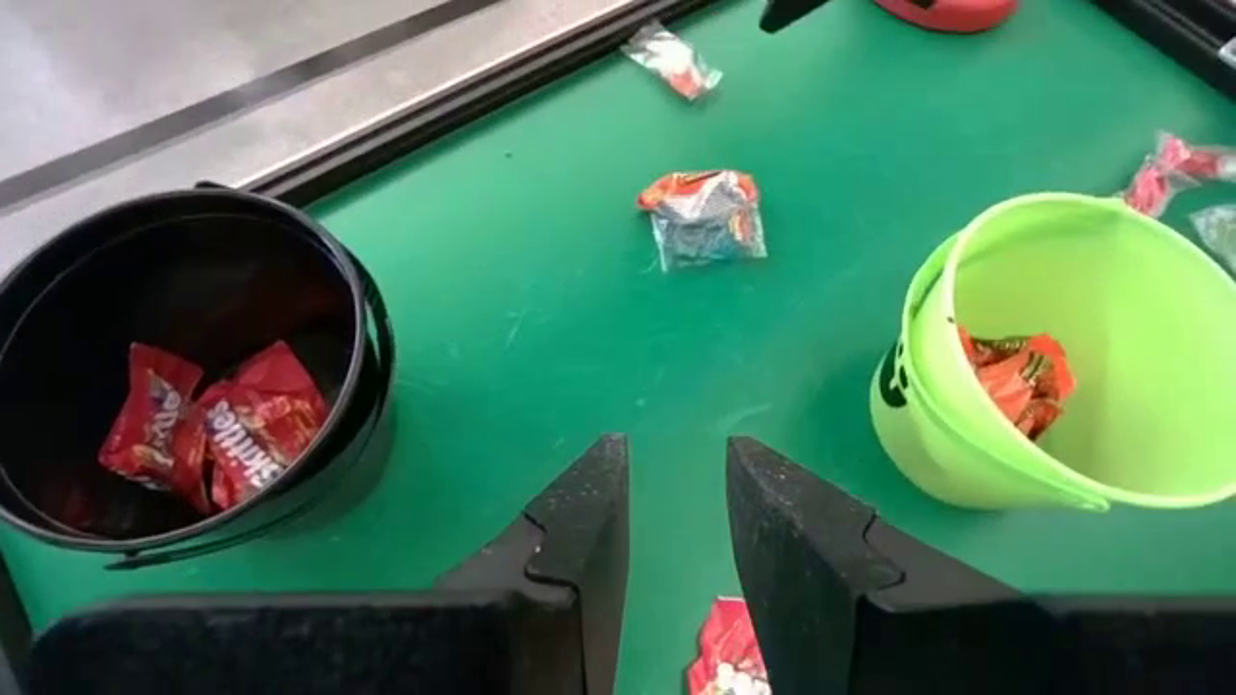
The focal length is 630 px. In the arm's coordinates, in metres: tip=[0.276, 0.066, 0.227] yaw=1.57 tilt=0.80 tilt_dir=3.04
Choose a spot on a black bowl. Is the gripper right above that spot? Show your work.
Black bowl: at (126, 271)
Where the gripper would land: (596, 585)
Error right in the image ≈ -0.215 m
Error up in the image ≈ 0.120 m
Image right, in the arm's axes = (cos(yaw), sin(yaw)) = (cos(1.57), sin(1.57)) = (0.001, 1.000)
Image up, in the arm's axes = (-sin(yaw), cos(yaw)) = (-1.000, 0.001)
Move = error right × image right + error up × image up = -0.215 × (0.001, 1.000) + 0.120 × (-1.000, 0.001) = (-0.120, -0.215) m
Target = tip + move = (0.276, 0.066) + (-0.120, -0.215) = (0.156, -0.149) m
Distance to move = √((-0.120)² + (-0.215)²) = 0.246 m
Lined up (within 0.02 m)? 0.246 ≥ 0.02, so no
